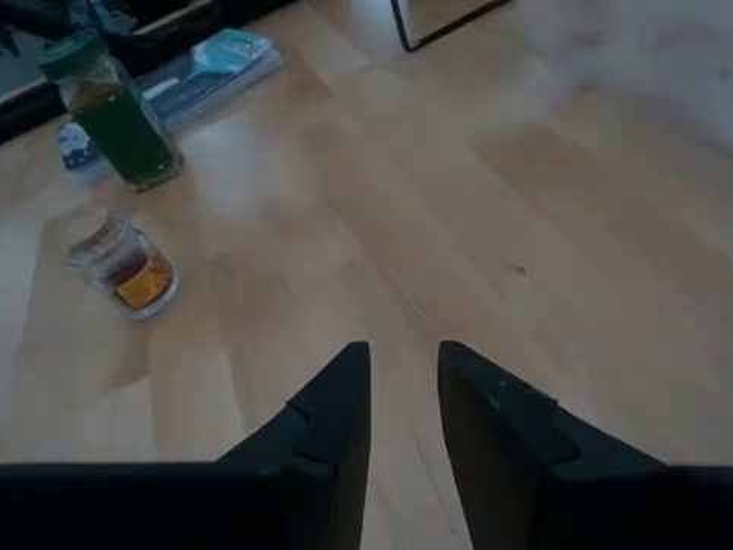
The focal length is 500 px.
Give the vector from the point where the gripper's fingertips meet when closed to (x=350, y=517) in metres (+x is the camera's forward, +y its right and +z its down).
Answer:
(-0.039, -0.011, 0.015)

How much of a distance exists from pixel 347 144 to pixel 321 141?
0.023 m

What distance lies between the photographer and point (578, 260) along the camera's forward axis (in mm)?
229

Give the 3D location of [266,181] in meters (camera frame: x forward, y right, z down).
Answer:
(0.346, -0.070, -0.065)

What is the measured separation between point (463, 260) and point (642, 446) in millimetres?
112

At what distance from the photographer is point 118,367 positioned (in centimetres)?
26.9

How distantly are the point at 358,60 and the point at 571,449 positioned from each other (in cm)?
42.2

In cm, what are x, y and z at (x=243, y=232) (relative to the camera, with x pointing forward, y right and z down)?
(31.5, -7.8, -2.7)

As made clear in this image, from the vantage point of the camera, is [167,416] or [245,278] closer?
[167,416]

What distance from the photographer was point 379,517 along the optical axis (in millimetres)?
180

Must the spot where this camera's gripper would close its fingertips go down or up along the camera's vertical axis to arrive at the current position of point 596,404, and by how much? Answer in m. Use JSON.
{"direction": "down", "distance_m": 0.029}

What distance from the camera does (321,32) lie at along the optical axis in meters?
0.490

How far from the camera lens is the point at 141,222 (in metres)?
0.360

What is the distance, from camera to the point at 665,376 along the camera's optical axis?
0.184 metres

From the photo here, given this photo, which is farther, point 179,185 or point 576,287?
point 179,185

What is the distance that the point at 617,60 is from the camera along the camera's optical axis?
1.055 feet

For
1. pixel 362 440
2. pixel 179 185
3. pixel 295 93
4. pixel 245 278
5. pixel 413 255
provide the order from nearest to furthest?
1. pixel 362 440
2. pixel 413 255
3. pixel 245 278
4. pixel 179 185
5. pixel 295 93

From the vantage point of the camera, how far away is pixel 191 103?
0.443m

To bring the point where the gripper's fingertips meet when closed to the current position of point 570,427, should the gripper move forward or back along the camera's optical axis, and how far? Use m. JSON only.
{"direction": "back", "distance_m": 0.041}

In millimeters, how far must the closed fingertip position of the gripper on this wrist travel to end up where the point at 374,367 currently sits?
116

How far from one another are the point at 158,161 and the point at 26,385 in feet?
0.590

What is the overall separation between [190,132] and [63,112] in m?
0.241

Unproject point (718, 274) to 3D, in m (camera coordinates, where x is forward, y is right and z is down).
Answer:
(0.205, 0.144, 0.000)

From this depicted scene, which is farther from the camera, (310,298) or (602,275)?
(310,298)

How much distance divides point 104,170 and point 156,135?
97 millimetres

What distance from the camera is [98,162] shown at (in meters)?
0.422

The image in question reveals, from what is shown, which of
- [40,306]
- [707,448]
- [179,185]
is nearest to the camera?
[707,448]
